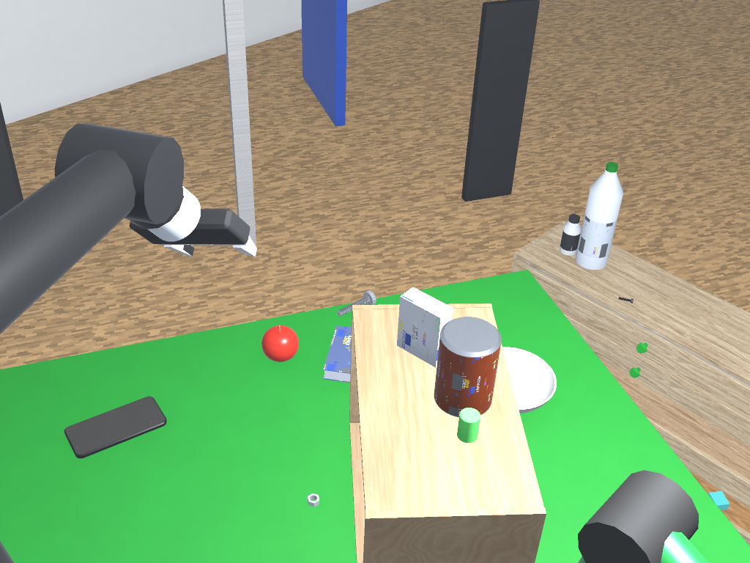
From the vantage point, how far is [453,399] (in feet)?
3.592

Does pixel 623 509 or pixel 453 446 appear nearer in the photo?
pixel 623 509

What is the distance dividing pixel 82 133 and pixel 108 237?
2.462m

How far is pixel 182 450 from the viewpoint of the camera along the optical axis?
137.4 centimetres

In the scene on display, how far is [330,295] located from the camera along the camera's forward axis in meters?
3.075

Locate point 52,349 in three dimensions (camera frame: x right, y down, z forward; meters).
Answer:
(-1.017, 0.213, 2.805)

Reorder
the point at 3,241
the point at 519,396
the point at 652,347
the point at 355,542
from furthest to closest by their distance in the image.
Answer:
1. the point at 652,347
2. the point at 519,396
3. the point at 355,542
4. the point at 3,241

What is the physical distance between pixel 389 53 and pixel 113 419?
3665 mm

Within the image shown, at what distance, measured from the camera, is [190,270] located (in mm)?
3157

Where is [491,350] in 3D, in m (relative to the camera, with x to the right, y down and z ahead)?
(0.138, 0.081, 1.054)

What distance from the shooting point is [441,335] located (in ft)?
3.526

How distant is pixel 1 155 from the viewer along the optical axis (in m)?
2.706

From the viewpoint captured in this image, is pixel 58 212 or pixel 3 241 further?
pixel 58 212

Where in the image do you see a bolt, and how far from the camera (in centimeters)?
(366, 300), 165.9 centimeters

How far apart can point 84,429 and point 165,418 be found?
0.124 meters

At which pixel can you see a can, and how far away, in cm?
[466,365], 105.5 cm

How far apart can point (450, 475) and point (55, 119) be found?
3.494 metres

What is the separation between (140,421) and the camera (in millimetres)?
1408

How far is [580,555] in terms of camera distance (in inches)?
49.06
